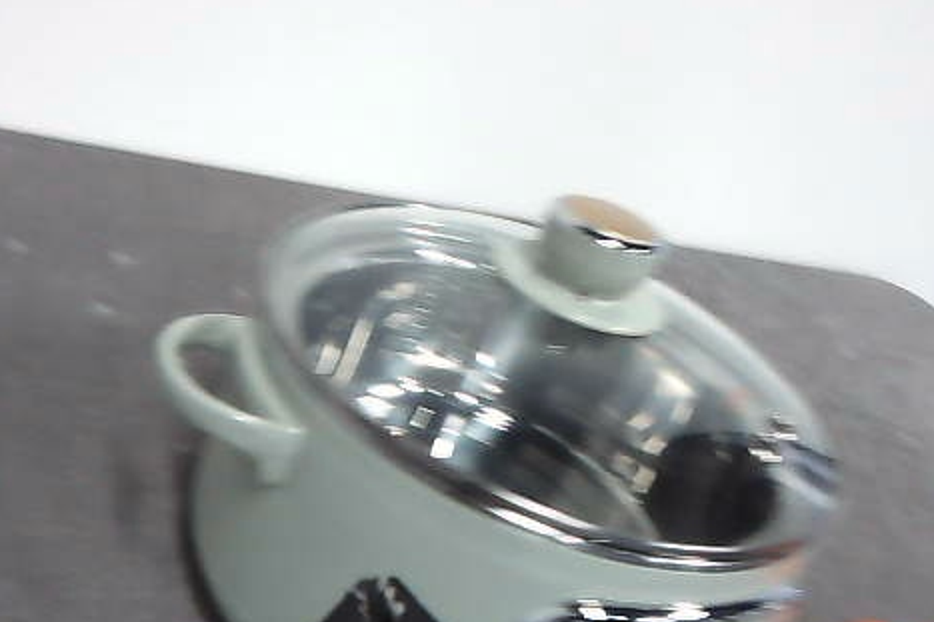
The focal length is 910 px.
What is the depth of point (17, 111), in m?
0.723
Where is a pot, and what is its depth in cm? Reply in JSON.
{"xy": [477, 413], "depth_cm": 47.7}
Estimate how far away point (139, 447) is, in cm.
45.8
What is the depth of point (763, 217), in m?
1.041
